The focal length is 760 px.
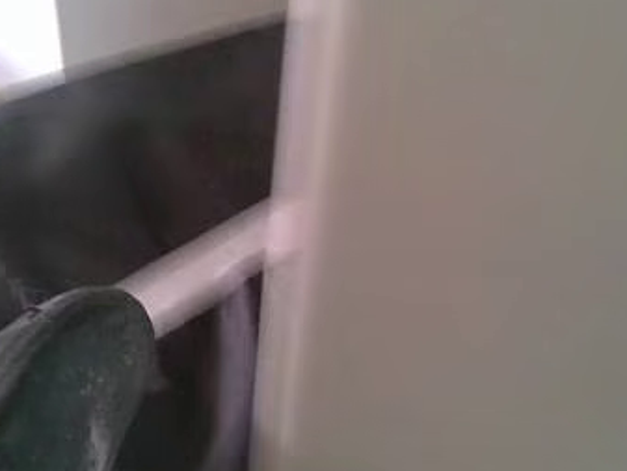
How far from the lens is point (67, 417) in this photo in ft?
0.25

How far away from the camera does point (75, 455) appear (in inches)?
3.00

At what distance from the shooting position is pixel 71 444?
0.249 ft

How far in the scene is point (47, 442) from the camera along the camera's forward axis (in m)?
0.07

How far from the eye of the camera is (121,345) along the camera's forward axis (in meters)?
0.09
